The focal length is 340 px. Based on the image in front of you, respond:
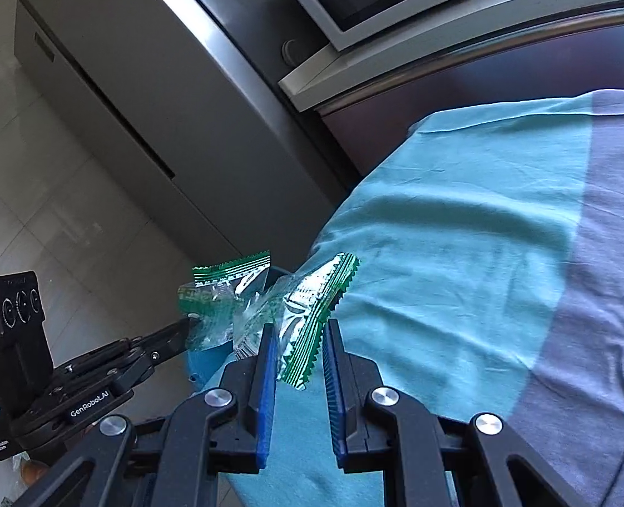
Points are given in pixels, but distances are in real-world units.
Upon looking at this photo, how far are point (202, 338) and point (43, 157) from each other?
1410mm

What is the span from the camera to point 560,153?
21.9cm

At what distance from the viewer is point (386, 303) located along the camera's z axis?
0.784 feet

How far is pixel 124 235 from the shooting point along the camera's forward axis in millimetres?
1295

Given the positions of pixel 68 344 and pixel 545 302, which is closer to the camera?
pixel 545 302

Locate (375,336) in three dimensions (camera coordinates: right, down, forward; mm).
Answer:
(43, 56, 224)

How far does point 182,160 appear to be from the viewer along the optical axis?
3.004 feet

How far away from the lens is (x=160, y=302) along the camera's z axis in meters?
1.39

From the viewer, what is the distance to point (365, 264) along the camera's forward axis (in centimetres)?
28.7

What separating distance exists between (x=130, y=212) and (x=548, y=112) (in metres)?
1.47

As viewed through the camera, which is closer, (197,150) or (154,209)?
(197,150)

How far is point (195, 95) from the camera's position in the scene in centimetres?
68.8

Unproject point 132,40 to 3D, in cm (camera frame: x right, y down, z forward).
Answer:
(-42.2, -50.8, 61.5)

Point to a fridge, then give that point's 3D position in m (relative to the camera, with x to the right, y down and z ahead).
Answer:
[139,49], at (-0.404, -0.487, 0.630)

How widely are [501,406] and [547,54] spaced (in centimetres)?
52.4

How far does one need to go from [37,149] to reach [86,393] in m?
1.43

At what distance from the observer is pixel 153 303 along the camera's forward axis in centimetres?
136.7

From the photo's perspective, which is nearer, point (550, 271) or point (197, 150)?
point (550, 271)
